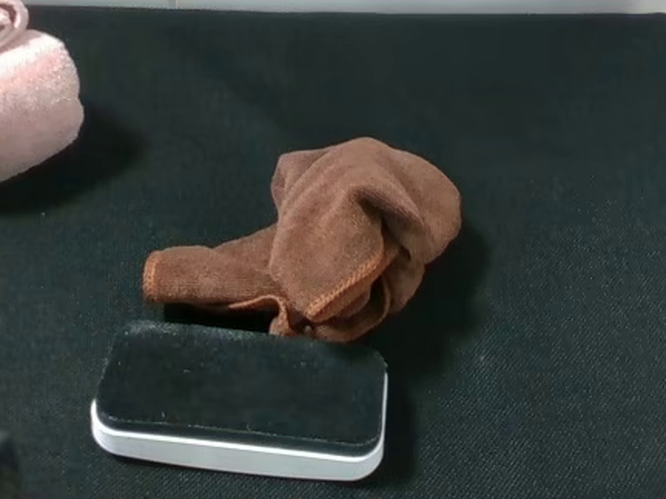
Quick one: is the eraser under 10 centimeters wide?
Yes.
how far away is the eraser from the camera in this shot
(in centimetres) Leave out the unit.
40.9
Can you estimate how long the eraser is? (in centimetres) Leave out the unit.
12.5
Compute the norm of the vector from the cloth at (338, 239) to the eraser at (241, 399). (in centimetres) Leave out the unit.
8.2
